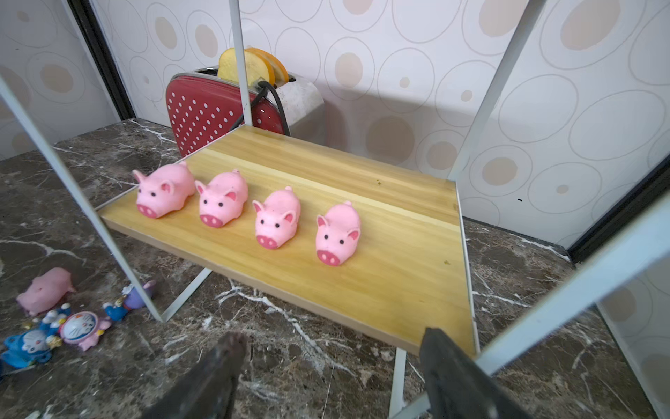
If the pink pig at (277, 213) switched sides relative to the gripper, would it end up on the camera's left?
no

To open up the sideways distance to the red polka-dot toaster, should the arm shift right or left as seen by the wrist camera?
right

In a depth image where larger numbers mean farther from the camera, which would have the larger value, the pink pig or the red polka-dot toaster?
the red polka-dot toaster

If the red polka-dot toaster and the pink pig were towed in a line straight toward the camera, would the red polka-dot toaster be in front?
no

